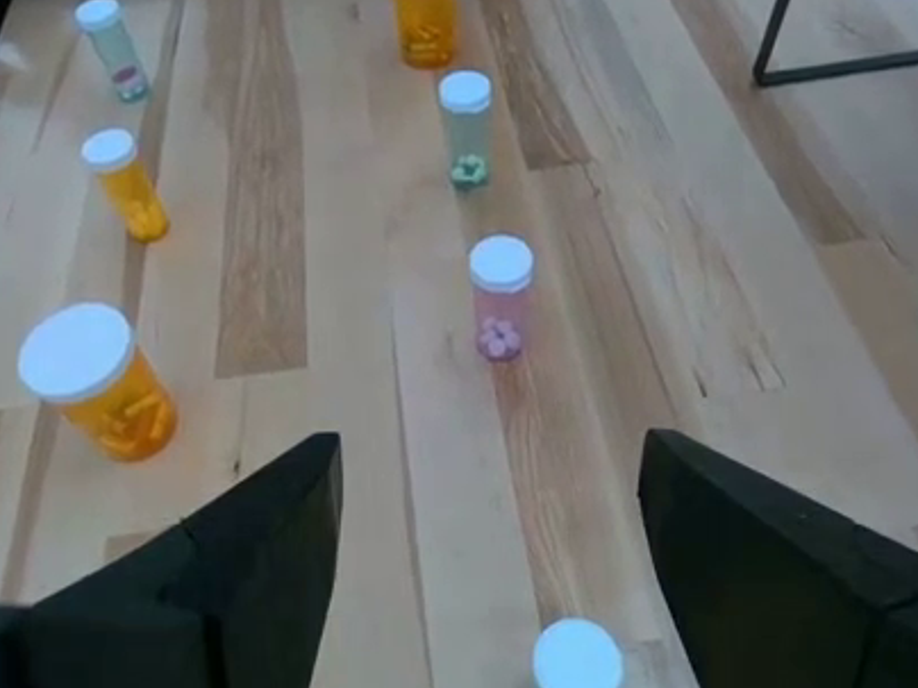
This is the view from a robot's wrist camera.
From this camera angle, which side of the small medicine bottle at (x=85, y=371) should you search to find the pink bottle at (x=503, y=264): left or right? right
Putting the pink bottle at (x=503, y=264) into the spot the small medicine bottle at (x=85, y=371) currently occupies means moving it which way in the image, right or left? left
